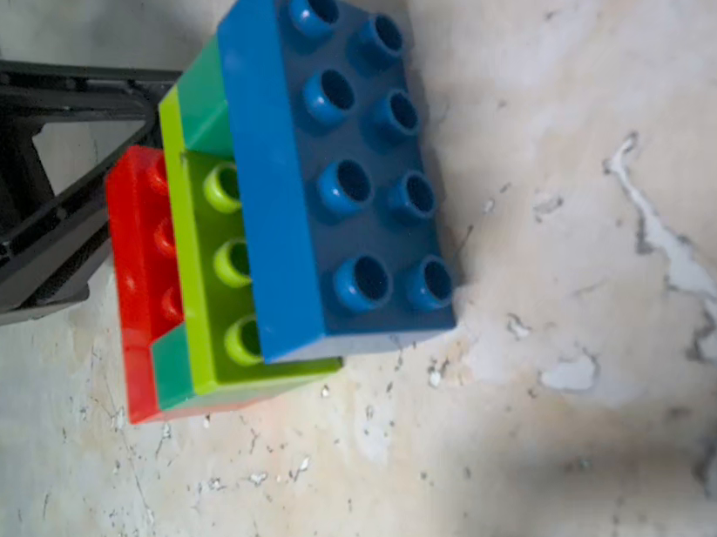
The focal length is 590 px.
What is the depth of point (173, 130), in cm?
12.4
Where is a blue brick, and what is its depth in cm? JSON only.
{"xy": [354, 282], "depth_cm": 9.5}
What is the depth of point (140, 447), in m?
0.228
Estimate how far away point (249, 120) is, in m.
0.105
